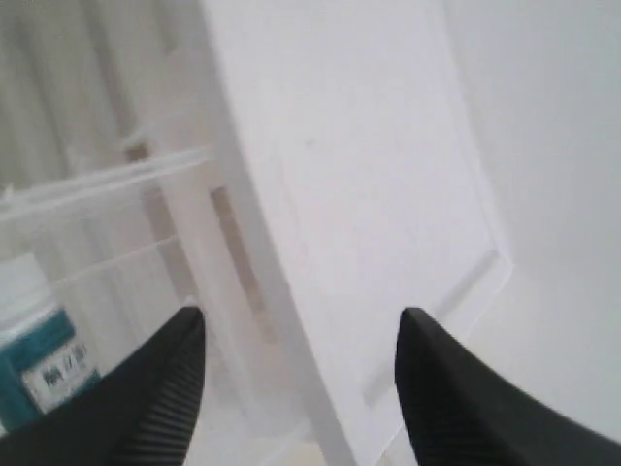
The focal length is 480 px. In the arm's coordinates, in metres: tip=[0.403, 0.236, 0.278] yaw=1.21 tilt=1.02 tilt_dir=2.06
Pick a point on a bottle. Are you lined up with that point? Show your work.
Bottle: at (38, 361)
Where the gripper would land if lowered straight down: (91, 354)
Gap right in the picture ≈ -0.021 m
Gap up in the picture ≈ -0.004 m
Picture right, in the arm's axes = (cos(yaw), sin(yaw)) = (cos(1.21), sin(1.21)) = (0.353, 0.936)
Picture up, in the arm's axes = (-sin(yaw), cos(yaw)) = (-0.936, 0.353)
Move = gap right · picture right + gap up · picture up = -0.021 · (0.353, 0.936) + (-0.004) · (-0.936, 0.353) = (-0.004, -0.021) m
New position = tip + move = (0.403, 0.236) + (-0.004, -0.021) = (0.399, 0.215) m
Length of the move = √((-0.004)² + (-0.021)²) = 0.021 m
Lined up (within 0.02 m)? 0.021 ≥ 0.02, so no
